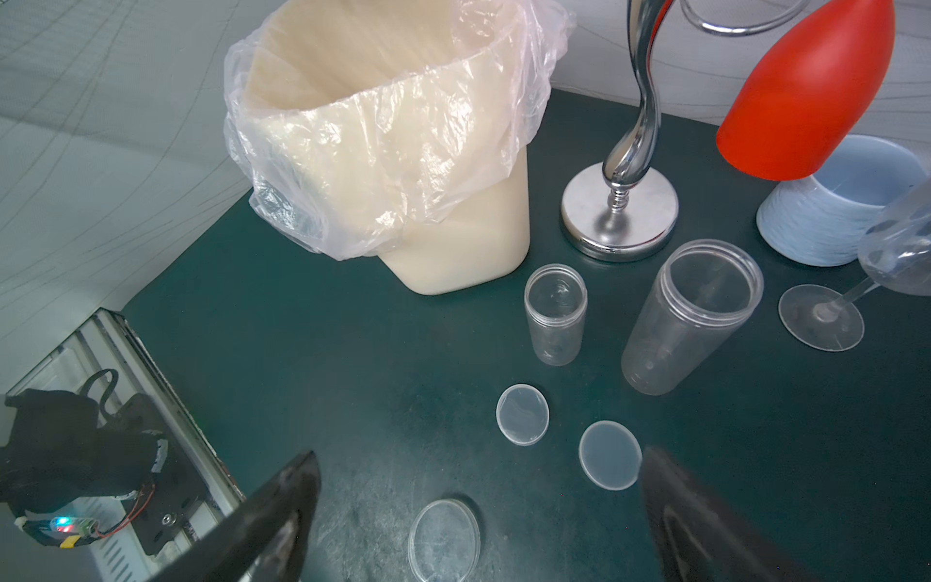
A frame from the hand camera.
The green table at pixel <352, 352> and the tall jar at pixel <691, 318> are 37 cm apart.
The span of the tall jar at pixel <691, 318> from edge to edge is 6 cm.
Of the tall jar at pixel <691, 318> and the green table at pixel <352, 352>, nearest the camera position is the tall jar.
